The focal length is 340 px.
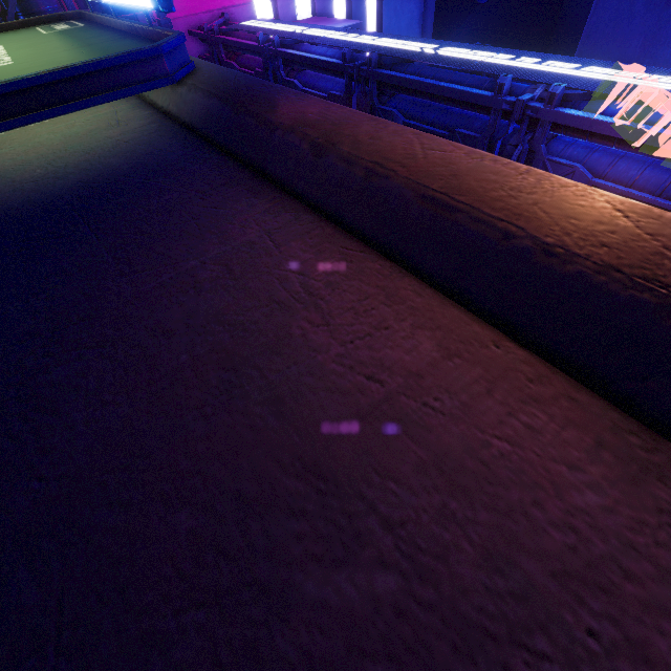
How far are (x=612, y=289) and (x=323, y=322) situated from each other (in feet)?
4.80

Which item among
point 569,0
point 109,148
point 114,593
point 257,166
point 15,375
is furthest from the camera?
point 569,0

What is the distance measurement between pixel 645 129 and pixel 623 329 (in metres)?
6.25

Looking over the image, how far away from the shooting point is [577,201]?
1972 mm

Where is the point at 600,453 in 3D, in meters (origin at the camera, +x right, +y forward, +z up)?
(1.14, 1.44, -0.51)

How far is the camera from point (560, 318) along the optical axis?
171 centimetres

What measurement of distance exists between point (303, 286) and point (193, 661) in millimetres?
1860

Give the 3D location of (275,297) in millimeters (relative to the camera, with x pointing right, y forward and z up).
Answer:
(-404, 2248, 256)

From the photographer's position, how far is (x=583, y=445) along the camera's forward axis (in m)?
1.47

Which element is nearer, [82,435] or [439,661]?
[439,661]

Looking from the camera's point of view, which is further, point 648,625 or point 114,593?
point 114,593

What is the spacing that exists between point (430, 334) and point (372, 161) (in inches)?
57.7

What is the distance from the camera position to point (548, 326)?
5.71 ft

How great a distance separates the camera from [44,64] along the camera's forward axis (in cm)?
481

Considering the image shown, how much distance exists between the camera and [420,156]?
8.26 ft

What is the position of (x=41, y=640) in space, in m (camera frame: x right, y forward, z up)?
(-1.06, 1.21, -1.10)

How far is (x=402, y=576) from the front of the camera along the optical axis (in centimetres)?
124

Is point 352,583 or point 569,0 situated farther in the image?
point 569,0

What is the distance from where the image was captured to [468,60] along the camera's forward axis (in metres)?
7.62

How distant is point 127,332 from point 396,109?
10.6 m

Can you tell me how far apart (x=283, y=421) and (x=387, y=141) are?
7.86 ft

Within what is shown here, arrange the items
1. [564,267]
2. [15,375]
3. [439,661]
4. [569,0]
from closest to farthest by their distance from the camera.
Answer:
[439,661] → [564,267] → [15,375] → [569,0]

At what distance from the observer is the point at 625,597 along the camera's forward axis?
114 centimetres
